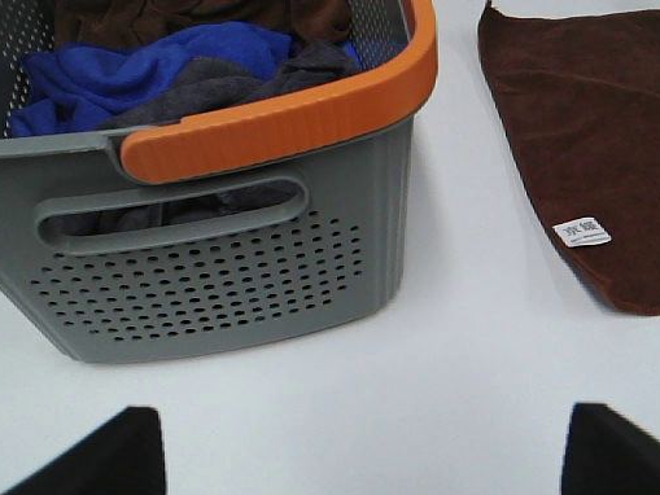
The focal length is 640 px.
(1) What's the left-right and up-down distance between where the gripper is pointing and the blue cloth at pixel <84, 84> in centimetres? Round it.
Solution: left by 18; up by 4
(2) gripper pushed 20 cm where it points... still short of the blue cloth at pixel <84, 84>?
Solution: yep
(3) Side offset from my fingertips to the small white label at pixel <582, 232> in centimetres? Round it.
Solution: right by 16
(4) so is the grey basket at pixel <306, 264> left of the tool tip or what
Solution: yep
